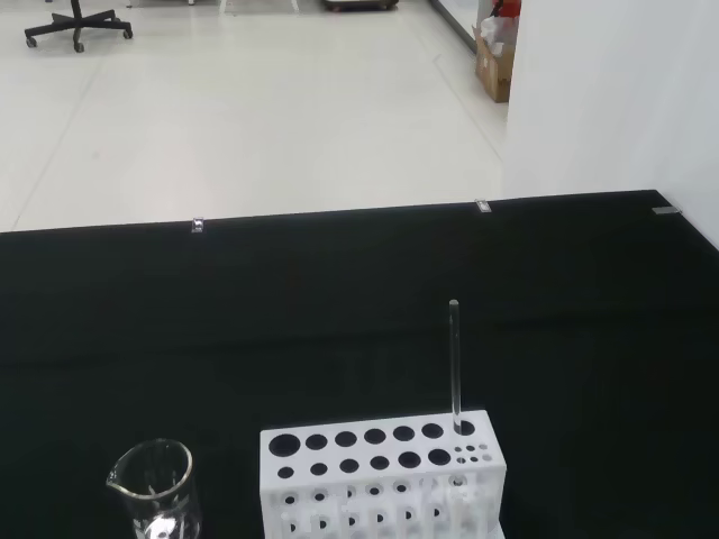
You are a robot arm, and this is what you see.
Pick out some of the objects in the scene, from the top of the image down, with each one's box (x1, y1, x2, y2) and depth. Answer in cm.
1. black office chair: [25, 0, 133, 53]; 428.6 cm
2. cardboard box: [474, 28, 515, 103]; 337.5 cm
3. glass stirring rod: [449, 300, 462, 435]; 58.7 cm
4. glass beaker: [106, 439, 201, 539]; 66.1 cm

